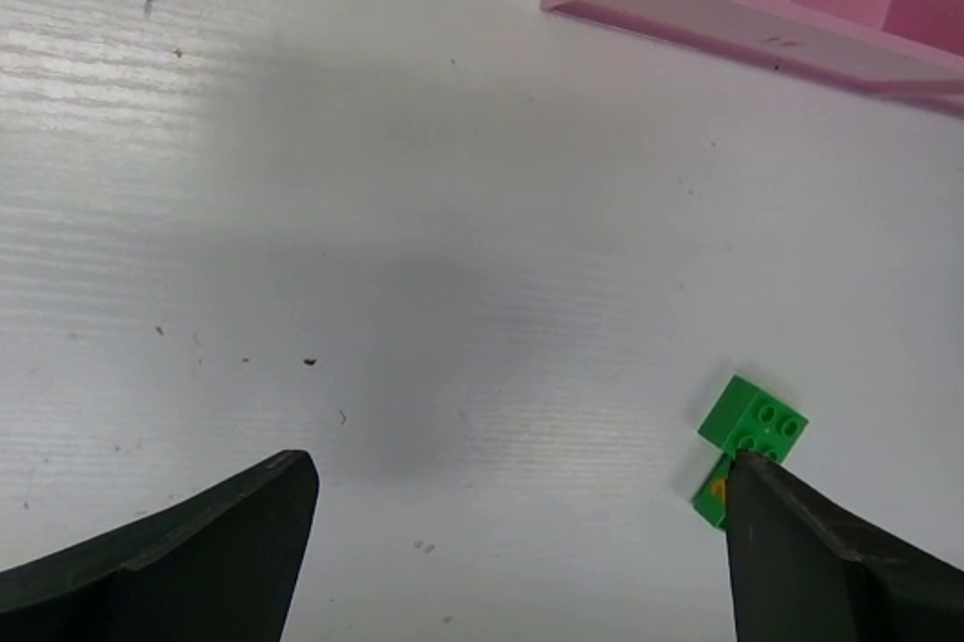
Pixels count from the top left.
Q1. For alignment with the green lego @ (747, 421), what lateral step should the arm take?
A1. Right by 10.3 cm

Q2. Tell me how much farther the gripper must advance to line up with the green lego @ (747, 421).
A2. 11.1 cm

